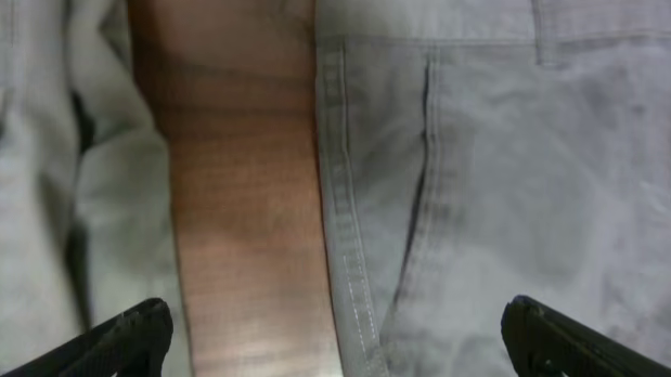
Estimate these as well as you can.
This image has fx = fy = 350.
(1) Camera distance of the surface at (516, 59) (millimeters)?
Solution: 191 millimeters
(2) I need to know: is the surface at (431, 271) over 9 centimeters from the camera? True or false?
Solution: True
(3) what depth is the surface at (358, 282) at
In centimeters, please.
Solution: 17.6 centimeters
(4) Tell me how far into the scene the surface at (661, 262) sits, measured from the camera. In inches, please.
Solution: 7.9 inches
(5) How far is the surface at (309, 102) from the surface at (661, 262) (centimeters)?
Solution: 22.3 centimeters
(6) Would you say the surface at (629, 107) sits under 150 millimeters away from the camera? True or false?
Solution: False
